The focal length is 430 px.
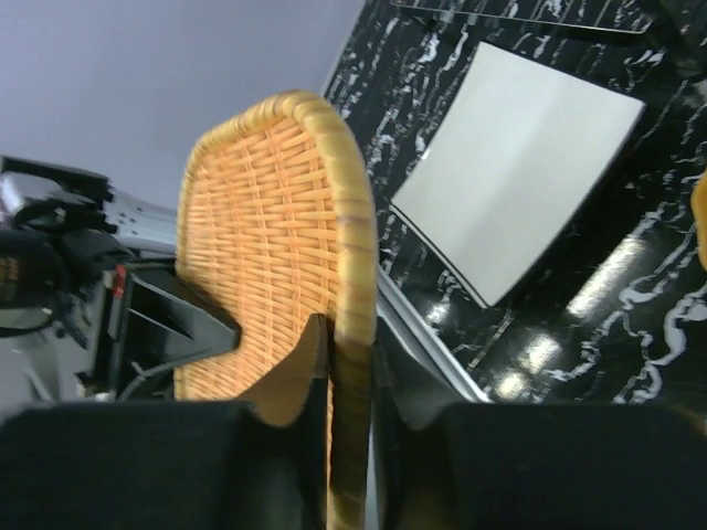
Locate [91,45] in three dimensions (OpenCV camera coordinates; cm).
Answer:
(-44.1, -37.1, 70.8)

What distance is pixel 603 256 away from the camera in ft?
1.32

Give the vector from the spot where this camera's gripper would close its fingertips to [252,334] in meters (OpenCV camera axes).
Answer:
(-0.052, 0.014, 0.073)

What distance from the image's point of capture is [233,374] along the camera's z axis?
0.793 feet

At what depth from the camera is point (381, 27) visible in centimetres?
72.2

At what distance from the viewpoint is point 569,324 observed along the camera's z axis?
41.8 cm

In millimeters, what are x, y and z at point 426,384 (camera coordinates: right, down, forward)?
(14, 23, 86)

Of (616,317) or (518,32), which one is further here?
(518,32)

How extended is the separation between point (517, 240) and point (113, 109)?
0.75 meters

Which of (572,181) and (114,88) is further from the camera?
(114,88)

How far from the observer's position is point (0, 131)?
729 millimetres

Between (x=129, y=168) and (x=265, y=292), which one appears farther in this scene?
(x=129, y=168)

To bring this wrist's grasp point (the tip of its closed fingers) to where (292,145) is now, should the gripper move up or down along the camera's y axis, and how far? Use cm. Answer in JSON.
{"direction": "up", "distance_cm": 6.8}

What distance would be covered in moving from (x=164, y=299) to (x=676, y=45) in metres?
0.42

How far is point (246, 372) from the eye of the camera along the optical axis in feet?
0.75

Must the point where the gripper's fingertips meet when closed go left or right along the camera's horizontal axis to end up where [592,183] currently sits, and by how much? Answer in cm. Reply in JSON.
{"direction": "right", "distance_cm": 19.9}

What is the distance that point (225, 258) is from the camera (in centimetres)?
23.6

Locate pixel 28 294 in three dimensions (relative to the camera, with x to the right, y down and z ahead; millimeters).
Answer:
(-221, 16, 286)

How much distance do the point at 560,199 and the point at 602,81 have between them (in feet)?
0.47

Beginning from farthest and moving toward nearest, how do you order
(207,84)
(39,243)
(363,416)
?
1. (207,84)
2. (39,243)
3. (363,416)

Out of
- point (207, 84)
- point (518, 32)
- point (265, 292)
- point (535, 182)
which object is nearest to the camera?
point (265, 292)

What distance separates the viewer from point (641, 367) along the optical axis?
14.39 inches

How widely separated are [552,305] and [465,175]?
165 millimetres

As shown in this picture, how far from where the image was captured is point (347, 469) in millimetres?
113

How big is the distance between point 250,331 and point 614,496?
0.21m

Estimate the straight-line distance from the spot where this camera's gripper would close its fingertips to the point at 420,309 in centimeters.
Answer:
43.2

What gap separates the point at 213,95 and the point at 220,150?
2.322 ft
